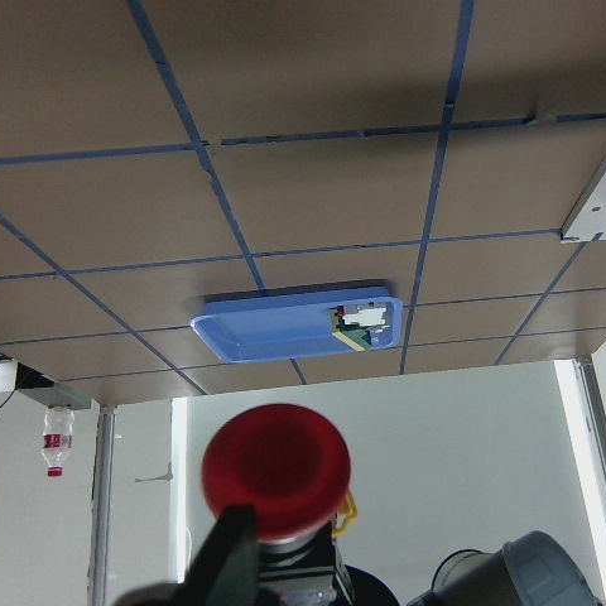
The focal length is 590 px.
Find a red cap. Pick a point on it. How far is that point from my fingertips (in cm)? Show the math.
Where the fingertips would meet: at (433, 514), depth ≈ 16.0 cm
Red cap: at (277, 460), depth ≈ 16.5 cm
Forward = object depth − fingertip depth = 16.5 − 16.0 = 0.5 cm
Right of the fingertips ≈ -4.4 cm
Down from the fingertips ≈ -1.3 cm
Total distance = √(forward² + right² + down²) = √(0.5² + (-4.4)² + (-1.3)²) = 4.6 cm
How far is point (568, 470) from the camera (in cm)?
254.9
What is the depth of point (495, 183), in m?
0.689
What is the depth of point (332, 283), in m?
0.898
